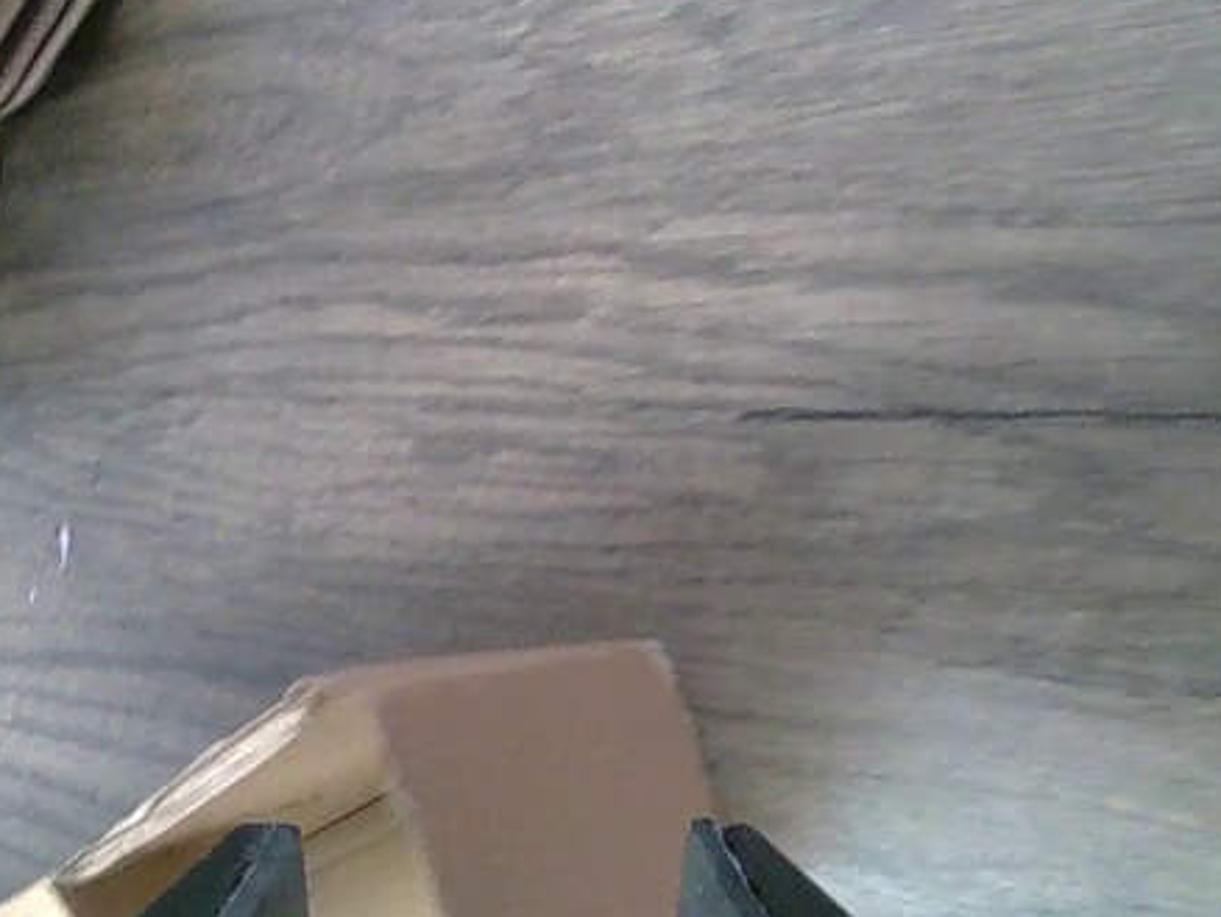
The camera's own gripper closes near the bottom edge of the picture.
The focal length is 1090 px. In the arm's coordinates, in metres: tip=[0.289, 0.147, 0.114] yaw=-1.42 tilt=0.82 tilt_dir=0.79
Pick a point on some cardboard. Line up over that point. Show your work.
Cardboard: pixel (494, 809)
Spot straight below the gripper: (821, 802)
Offset right in the picture ≈ -0.020 m
Offset up in the picture ≈ 0.004 m
Picture right, in the arm's axes = (cos(yaw), sin(yaw)) = (cos(-1.42), sin(-1.42)) = (0.150, -0.989)
Picture up, in the arm's axes = (-sin(yaw), cos(yaw)) = (0.989, 0.150)
Move = offset right · picture right + offset up · picture up = -0.020 · (0.150, -0.989) + 0.004 · (0.989, 0.150) = (0.001, 0.020) m
Target = tip + move = (0.289, 0.147) + (0.001, 0.020) = (0.290, 0.167) m
Distance to move = √(0.001² + 0.020²) = 0.02002 m
Lined up to begin with (within 0.02 m)? 0.02002 ≥ 0.02, so no
